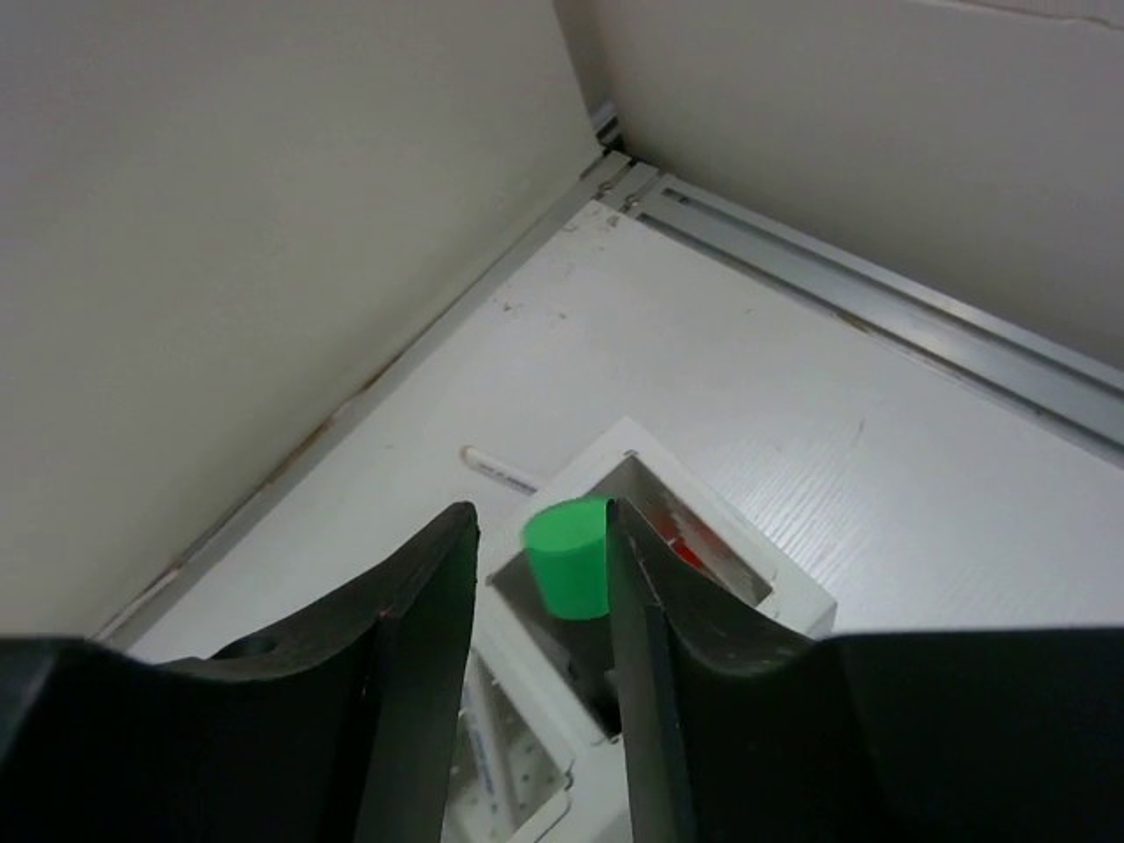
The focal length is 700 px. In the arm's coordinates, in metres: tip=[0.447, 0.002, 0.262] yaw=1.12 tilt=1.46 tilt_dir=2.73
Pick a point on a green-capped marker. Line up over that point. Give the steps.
Green-capped marker: at (569, 555)
Where the gripper would land: (557, 534)
Gap right in the image ≈ 0.002 m
Gap up in the image ≈ -0.005 m
Image right, in the arm's axes = (cos(yaw), sin(yaw)) = (cos(1.12), sin(1.12)) = (0.436, 0.900)
Image up, in the arm's axes = (-sin(yaw), cos(yaw)) = (-0.900, 0.436)
Move = gap right * image right + gap up * image up = 0.002 * (0.436, 0.900) + (-0.005) * (-0.900, 0.436) = (0.005, 0.000) m
Goal = tip + move = (0.447, 0.002) + (0.005, 0.000) = (0.452, 0.002) m
Length of the move = sqrt(0.005^2 + 0.000^2) = 0.005 m
Already lined up (within 0.02 m)? 0.005 < 0.02, so yes
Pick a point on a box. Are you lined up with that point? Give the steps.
Box: at (773, 571)
Where the gripper would land: (557, 534)
Gap right in the image ≈ 0.042 m
Gap up in the image ≈ 0.021 m, after correcting for the viewing angle (in raw pixels, the point is below the landing spot)
Image right, in the arm's axes = (cos(yaw), sin(yaw)) = (cos(1.12), sin(1.12)) = (0.436, 0.900)
Image up, in the arm's axes = (-sin(yaw), cos(yaw)) = (-0.900, 0.436)
Move = gap right * image right + gap up * image up = 0.042 * (0.436, 0.900) + 0.021 * (-0.900, 0.436) = (-0.001, 0.047) m
Goal = tip + move = (0.447, 0.002) + (-0.001, 0.047) = (0.446, 0.049) m
Length of the move = sqrt((-0.001)^2 + 0.047^2) = 0.047 m
Lined up (within 0.02 m)? 0.047 >= 0.02, so no
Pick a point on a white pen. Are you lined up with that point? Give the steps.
White pen: at (501, 471)
Where the gripper would land: (557, 534)
Gap right in the image ≈ -0.114 m
Gap up in the image ≈ 0.150 m
Image right, in the arm's axes = (cos(yaw), sin(yaw)) = (cos(1.12), sin(1.12)) = (0.436, 0.900)
Image up, in the arm's axes = (-sin(yaw), cos(yaw)) = (-0.900, 0.436)
Move = gap right * image right + gap up * image up = -0.114 * (0.436, 0.900) + 0.150 * (-0.900, 0.436) = (-0.185, -0.037) m
Goal = tip + move = (0.447, 0.002) + (-0.185, -0.037) = (0.262, -0.035) m
Length of the move = sqrt((-0.185)^2 + (-0.037)^2) = 0.189 m
Lined up (within 0.02 m)? 0.189 >= 0.02, so no
